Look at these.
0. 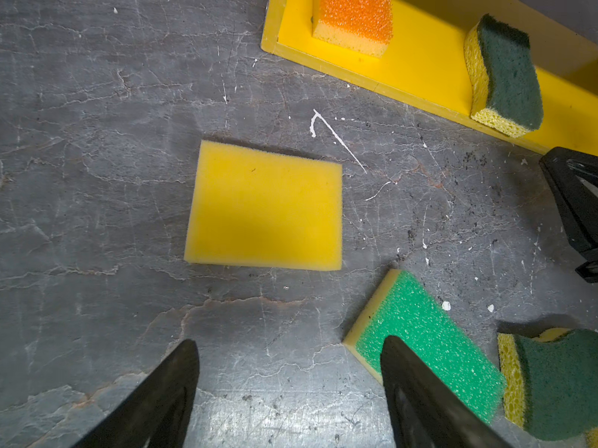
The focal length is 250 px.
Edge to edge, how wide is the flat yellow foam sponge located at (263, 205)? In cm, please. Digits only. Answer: 9.7
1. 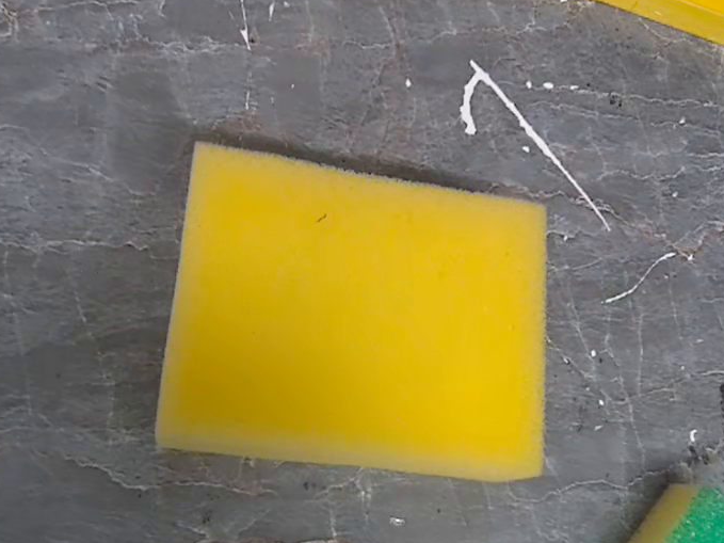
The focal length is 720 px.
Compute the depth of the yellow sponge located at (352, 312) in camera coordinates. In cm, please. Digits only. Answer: 18.1
